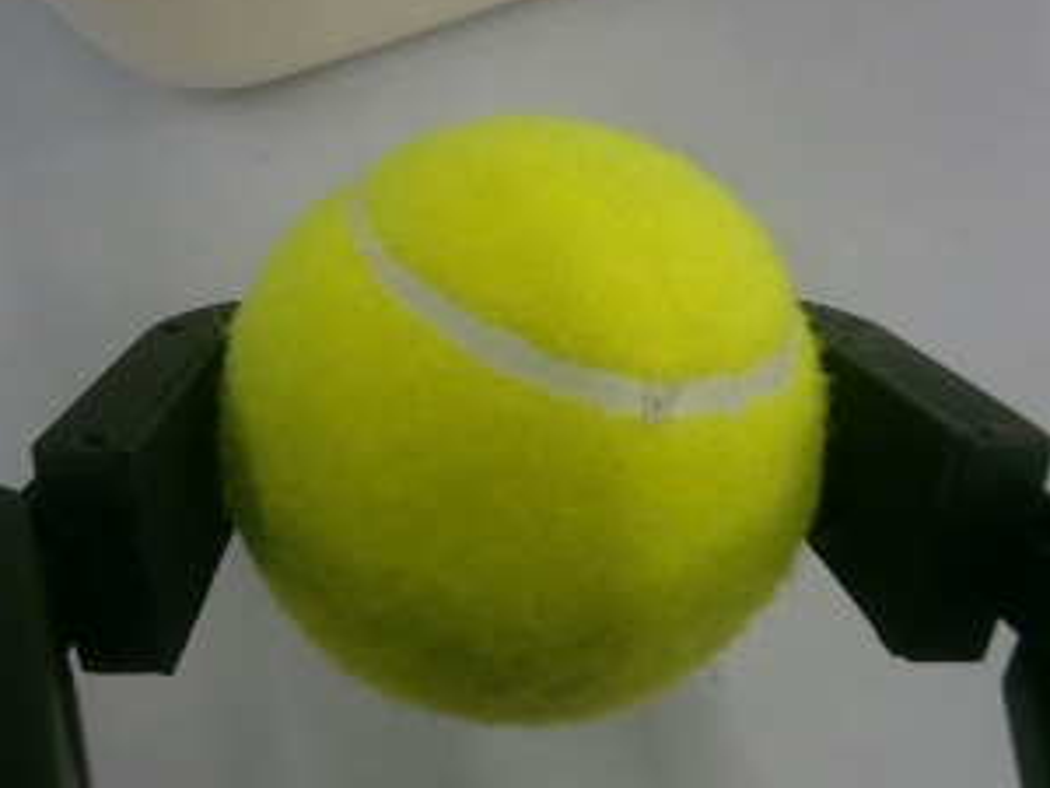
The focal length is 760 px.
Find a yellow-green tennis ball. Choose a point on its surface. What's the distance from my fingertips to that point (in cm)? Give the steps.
Where the fingertips would meet: at (510, 411), depth ≈ 11.2 cm
Yellow-green tennis ball: at (526, 376), depth ≈ 6.8 cm
Forward = object depth - fingertip depth = 6.8 - 11.2 = -4.4 cm
Right of the fingertips ≈ -0.2 cm
Down from the fingertips ≈ -0.6 cm
Distance = sqrt(forward^2 + right^2 + down^2) = sqrt((-4.4)^2 + (-0.2)^2 + (-0.6)^2) = 4.4 cm
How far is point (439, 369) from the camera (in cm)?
7.0
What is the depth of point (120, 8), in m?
0.123
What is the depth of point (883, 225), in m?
0.155
